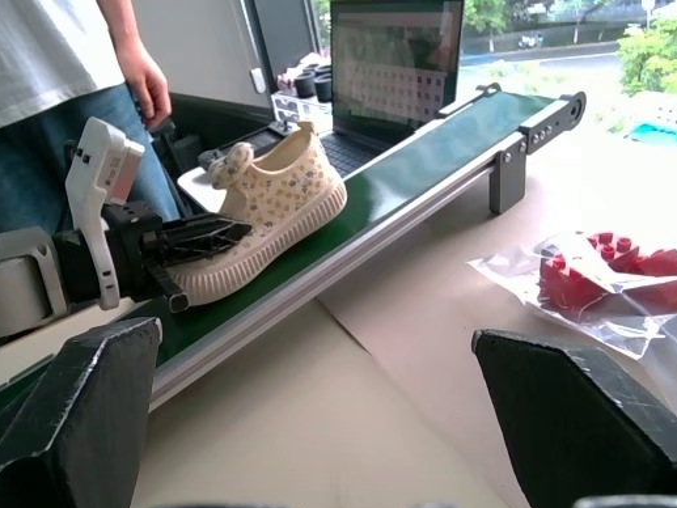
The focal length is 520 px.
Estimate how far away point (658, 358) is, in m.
0.28
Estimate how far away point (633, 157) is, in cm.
47.4
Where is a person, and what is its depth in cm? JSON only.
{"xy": [0, 77], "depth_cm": 69.5}
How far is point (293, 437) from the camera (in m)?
0.34
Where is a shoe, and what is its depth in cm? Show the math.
Location: (269, 198)
Edge pixels: (214, 159), (278, 255)
Span in the image = √((278 − 214)² + (255 − 159)²) = 115 px
Physical span ≈ 8.3 cm
Distance = focal length × physical span / span in the image = 520 × 8.3 / 115 = 37.5 cm
